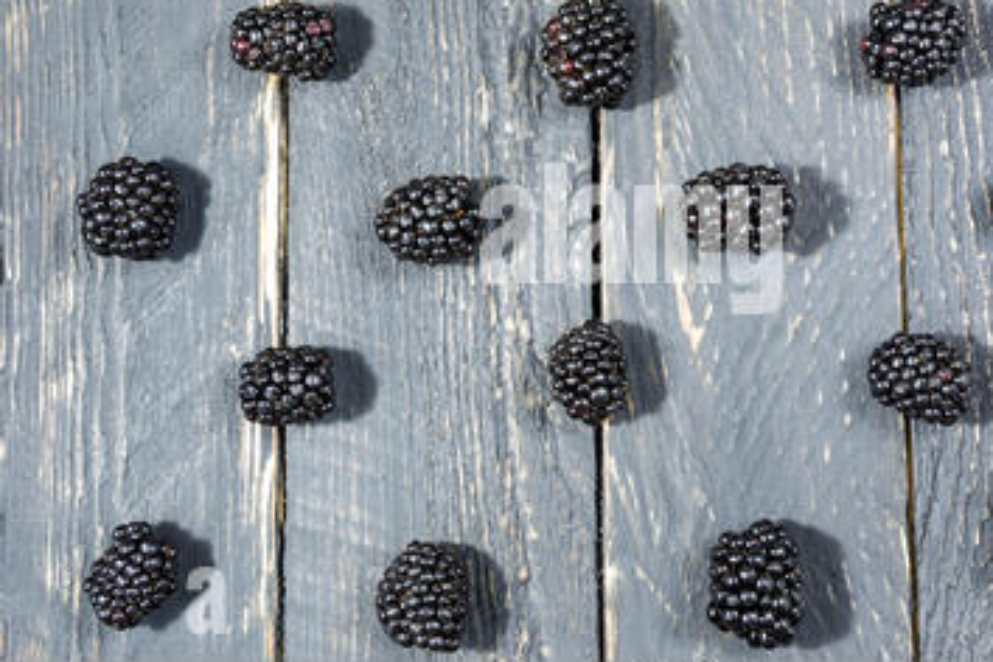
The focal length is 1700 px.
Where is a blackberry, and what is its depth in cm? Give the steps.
Pixel: (755, 584)
Endpoints: (753, 525), (767, 649)
Size in pixels = √((767 - 753)² + (649 - 525)²) = 125 px
True size ≈ 2.7 cm
Distance = focal length × true size / size in pixels = 1700 × 2.7 / 125 = 36.7 cm
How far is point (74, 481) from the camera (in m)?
0.40
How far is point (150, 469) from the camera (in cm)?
39.5
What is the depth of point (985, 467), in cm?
39.4
